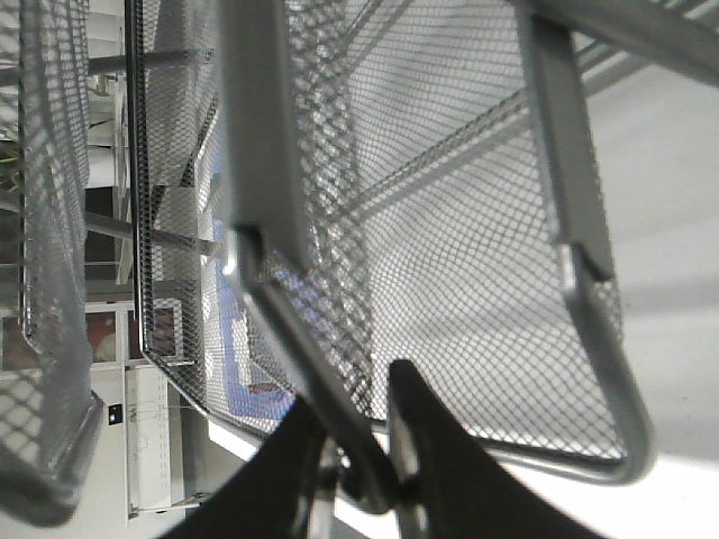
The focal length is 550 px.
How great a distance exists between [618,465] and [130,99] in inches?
11.24

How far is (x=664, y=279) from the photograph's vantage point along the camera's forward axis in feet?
0.555

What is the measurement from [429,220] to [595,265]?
0.596 ft

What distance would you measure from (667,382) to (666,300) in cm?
2.5

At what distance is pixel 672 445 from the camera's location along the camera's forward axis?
0.169 meters

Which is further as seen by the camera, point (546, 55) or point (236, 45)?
point (546, 55)

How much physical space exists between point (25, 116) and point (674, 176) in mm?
187

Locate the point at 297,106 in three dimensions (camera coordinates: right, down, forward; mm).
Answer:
(-9, -22, 80)

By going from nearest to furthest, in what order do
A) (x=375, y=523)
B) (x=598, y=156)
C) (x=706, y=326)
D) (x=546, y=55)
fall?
(x=546, y=55) < (x=706, y=326) < (x=598, y=156) < (x=375, y=523)

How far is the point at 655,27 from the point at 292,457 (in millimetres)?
101

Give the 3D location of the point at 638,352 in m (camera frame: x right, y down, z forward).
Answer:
(0.090, 0.030, 0.178)

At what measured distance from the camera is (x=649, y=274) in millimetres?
174

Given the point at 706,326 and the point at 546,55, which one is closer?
the point at 546,55

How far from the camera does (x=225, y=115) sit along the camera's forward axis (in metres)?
0.074

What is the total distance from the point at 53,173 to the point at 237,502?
0.493 feet

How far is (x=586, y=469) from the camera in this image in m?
0.136

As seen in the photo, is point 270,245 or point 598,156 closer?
point 270,245

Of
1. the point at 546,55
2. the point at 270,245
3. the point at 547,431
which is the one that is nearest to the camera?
the point at 270,245

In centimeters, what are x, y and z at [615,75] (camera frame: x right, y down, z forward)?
(8.5, -5.9, 18.3)

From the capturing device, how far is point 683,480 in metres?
0.165

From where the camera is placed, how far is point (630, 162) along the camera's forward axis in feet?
0.585

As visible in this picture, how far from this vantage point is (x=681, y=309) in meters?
0.165

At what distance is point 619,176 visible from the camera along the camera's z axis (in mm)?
182
